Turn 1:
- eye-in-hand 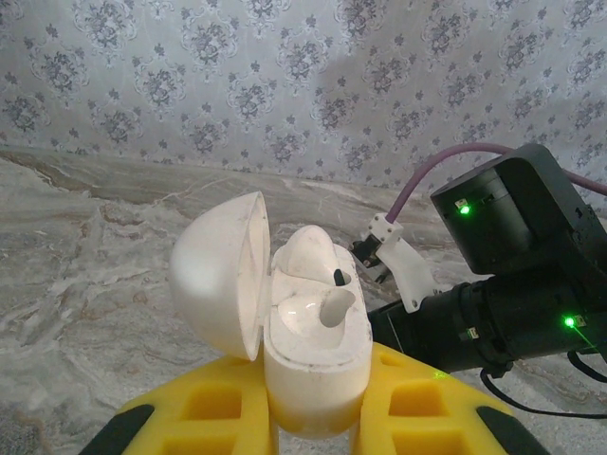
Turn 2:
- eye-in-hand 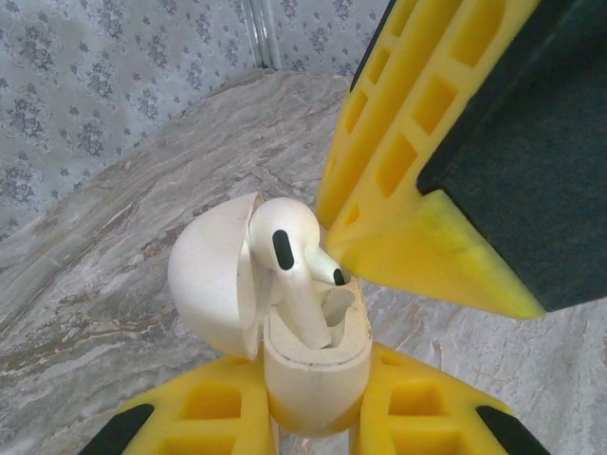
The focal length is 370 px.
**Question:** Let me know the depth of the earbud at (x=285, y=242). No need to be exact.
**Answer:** Approximately 3 inches

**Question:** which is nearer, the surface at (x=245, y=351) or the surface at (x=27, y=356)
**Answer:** The surface at (x=245, y=351)

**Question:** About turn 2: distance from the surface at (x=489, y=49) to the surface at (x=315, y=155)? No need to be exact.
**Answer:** Approximately 18 inches

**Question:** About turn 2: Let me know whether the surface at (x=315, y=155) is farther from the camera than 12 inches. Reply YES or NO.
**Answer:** YES

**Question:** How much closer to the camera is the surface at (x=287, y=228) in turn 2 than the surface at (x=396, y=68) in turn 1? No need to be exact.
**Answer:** 17 inches

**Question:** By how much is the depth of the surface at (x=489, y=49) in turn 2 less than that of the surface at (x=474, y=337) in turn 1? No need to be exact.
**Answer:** 8 inches

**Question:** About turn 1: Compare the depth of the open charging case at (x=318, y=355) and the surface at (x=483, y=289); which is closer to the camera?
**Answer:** The open charging case at (x=318, y=355)

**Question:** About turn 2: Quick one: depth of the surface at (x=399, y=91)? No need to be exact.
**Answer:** Approximately 3 inches

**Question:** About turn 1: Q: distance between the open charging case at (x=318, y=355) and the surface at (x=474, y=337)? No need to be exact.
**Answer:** Approximately 8 inches

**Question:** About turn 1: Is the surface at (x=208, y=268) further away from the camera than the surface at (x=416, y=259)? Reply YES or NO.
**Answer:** NO

